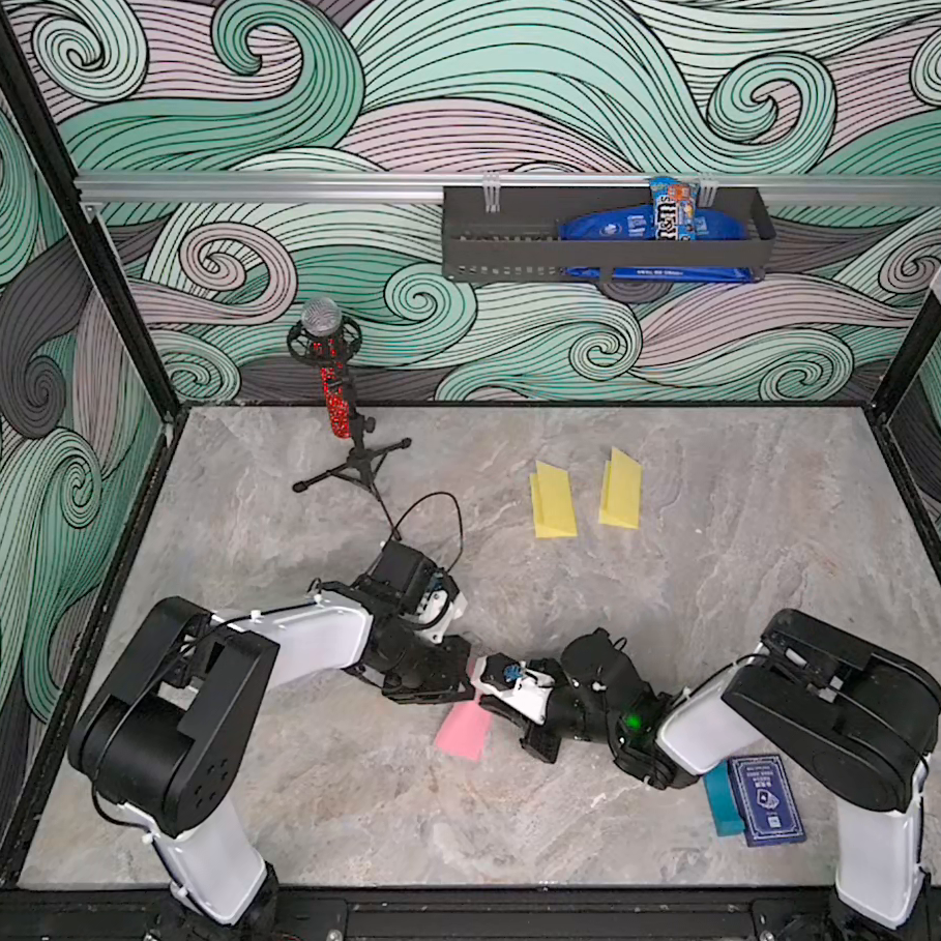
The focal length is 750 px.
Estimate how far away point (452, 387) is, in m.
1.260
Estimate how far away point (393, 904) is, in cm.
77.8
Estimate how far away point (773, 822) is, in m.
0.805
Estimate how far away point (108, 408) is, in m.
1.100
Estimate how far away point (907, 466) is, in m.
1.224
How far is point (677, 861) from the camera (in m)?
0.801
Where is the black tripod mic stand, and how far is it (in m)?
(333, 340), 0.979 m
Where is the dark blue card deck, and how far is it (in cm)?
(763, 792), 82.3 cm
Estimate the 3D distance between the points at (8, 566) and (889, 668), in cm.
90.9
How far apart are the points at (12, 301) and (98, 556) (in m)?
0.374
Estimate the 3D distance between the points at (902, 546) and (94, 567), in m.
1.137
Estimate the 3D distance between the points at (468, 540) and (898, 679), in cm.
63.4
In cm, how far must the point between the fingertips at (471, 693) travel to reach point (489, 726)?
4.7
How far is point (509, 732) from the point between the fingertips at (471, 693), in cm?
6.6
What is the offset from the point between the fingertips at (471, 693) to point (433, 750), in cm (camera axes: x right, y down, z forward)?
-4.3, 5.4, -4.1
